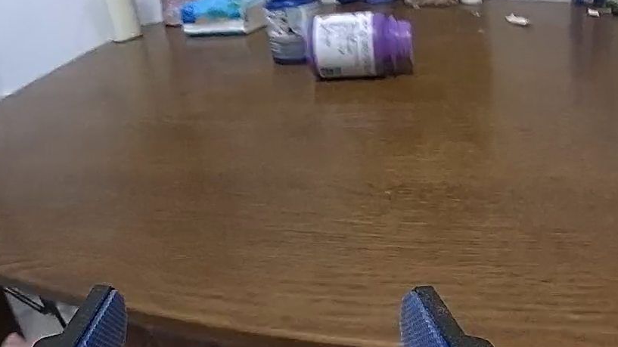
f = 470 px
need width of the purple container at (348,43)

Roughly 0.06 m

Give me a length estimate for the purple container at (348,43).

Roughly 0.10 m

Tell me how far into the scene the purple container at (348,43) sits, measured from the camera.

Roughly 0.41 m

